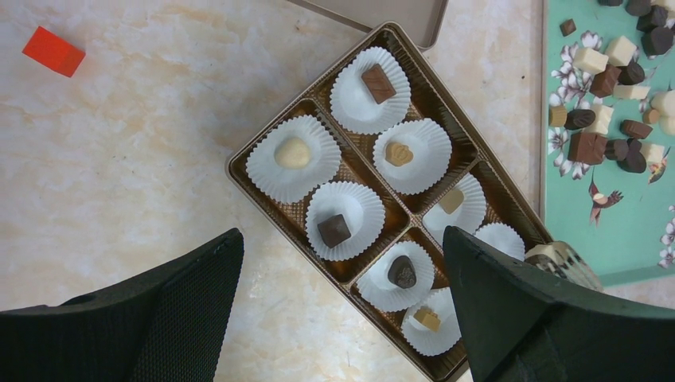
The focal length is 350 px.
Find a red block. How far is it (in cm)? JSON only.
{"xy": [48, 48], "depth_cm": 26.7}
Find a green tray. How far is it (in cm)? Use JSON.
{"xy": [624, 244], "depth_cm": 46.5}
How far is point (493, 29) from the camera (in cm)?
38.7
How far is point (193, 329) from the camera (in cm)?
9.8
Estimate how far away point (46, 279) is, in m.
0.304
